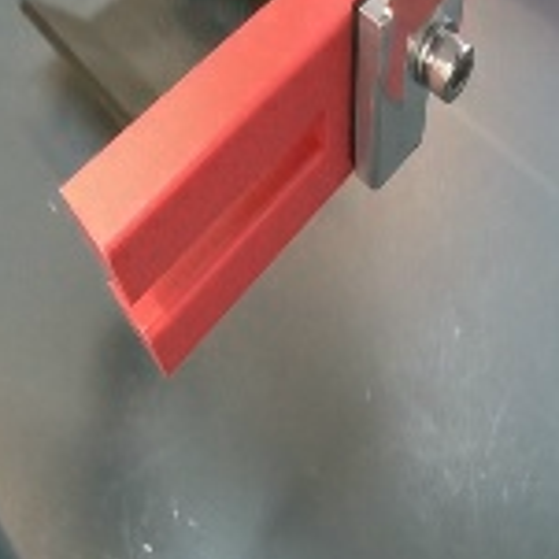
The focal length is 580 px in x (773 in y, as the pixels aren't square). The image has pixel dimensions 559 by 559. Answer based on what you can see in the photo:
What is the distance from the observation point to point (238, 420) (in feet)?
0.783

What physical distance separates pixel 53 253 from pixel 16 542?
0.316 feet

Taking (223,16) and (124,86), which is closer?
(124,86)

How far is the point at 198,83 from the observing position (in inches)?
4.28

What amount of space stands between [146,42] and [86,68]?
0.179 feet

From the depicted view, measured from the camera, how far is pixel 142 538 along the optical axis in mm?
225

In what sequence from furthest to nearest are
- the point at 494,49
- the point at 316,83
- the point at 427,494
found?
the point at 494,49
the point at 427,494
the point at 316,83

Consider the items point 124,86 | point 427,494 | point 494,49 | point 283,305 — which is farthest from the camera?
point 494,49

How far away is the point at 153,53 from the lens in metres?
0.312

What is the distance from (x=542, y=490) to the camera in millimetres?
215

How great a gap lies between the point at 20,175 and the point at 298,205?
8.48 inches

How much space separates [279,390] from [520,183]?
13.7 centimetres

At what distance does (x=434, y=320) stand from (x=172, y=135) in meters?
0.169

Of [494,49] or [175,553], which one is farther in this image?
[494,49]

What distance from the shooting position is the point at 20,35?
1.105 feet

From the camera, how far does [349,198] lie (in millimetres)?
274

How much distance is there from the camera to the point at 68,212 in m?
0.286

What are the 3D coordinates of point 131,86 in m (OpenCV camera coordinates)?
(-0.072, -0.071, 0.283)

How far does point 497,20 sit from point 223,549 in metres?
0.249

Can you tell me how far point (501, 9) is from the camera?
312 mm

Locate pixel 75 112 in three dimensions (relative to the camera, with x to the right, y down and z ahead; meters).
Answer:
(-0.107, -0.066, 0.310)

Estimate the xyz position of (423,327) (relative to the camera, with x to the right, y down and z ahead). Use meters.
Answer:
(0.062, 0.015, 0.245)

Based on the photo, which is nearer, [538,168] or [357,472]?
[357,472]
